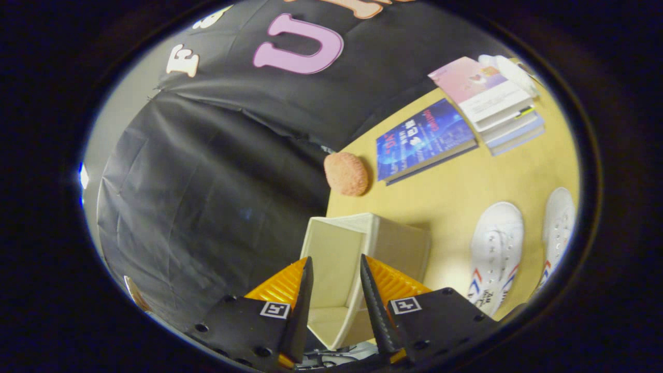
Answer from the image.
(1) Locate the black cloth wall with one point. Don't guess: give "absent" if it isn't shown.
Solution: <218, 181>
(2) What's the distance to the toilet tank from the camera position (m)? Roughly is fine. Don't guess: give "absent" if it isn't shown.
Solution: absent
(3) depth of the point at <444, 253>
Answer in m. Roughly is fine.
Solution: 0.25
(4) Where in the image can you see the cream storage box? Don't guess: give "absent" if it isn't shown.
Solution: <399, 249>
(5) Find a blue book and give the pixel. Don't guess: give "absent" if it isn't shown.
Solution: <424, 137>
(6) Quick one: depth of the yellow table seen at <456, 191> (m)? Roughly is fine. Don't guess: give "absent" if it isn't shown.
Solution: 0.28
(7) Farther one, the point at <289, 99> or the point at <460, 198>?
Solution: point at <289, 99>
